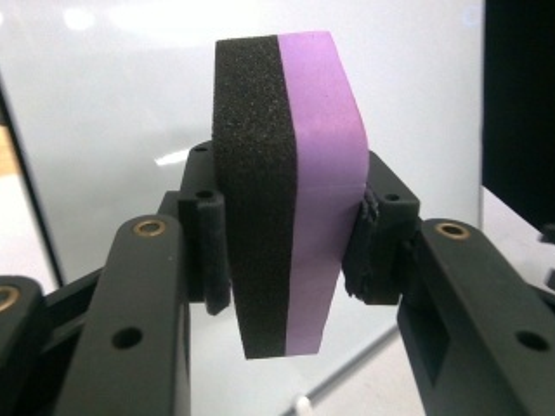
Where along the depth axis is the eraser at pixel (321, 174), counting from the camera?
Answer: In this image, the depth of the eraser at pixel (321, 174) is roughly 8.7 cm.
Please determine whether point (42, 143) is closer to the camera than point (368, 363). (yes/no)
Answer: Yes
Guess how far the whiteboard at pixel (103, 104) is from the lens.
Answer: In camera coordinates, the whiteboard at pixel (103, 104) has a depth of 15.4 cm.
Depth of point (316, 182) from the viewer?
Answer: Point (316, 182) has a depth from the camera of 8.8 cm.
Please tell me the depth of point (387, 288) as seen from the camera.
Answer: From the lens, point (387, 288) is about 9.6 cm away.
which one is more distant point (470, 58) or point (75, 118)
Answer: Between point (470, 58) and point (75, 118), the more distant from the lens is point (470, 58).
